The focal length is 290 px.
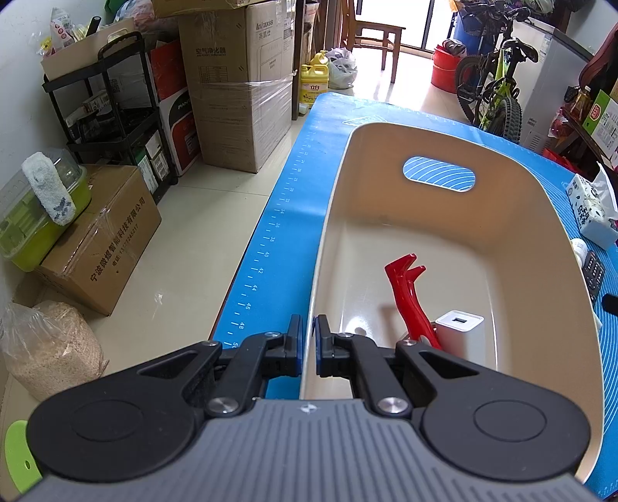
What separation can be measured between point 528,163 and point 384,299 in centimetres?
47.7

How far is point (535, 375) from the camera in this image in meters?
0.180

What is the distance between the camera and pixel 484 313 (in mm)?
257

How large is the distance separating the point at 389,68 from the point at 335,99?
1.898 metres

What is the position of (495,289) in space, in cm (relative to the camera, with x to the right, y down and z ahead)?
(20.3, 3.9, 26.7)

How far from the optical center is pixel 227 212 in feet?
3.062

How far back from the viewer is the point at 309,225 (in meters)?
0.313

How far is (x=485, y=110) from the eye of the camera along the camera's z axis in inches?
33.40

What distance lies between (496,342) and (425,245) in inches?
5.24

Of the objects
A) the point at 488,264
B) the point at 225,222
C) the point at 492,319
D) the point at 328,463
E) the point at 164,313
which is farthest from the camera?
the point at 225,222

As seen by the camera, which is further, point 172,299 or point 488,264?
point 172,299

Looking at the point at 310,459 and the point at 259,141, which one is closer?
the point at 310,459

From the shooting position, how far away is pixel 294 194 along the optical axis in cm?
33.9

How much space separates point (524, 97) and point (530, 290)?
1497 mm

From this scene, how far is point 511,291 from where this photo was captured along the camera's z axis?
0.245 meters

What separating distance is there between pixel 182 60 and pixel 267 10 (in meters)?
0.327

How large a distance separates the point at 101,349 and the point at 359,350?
0.825 m

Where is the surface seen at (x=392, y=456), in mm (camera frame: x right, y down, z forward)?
(15, 37, 41)

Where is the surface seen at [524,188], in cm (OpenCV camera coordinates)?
(21.7, -6.7, 22.7)

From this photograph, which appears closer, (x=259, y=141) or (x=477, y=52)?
(x=259, y=141)

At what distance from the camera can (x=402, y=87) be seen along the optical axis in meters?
1.717

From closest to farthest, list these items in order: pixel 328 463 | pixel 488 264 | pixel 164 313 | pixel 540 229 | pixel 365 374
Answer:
pixel 328 463, pixel 365 374, pixel 540 229, pixel 488 264, pixel 164 313

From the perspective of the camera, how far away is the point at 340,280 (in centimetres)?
26.7
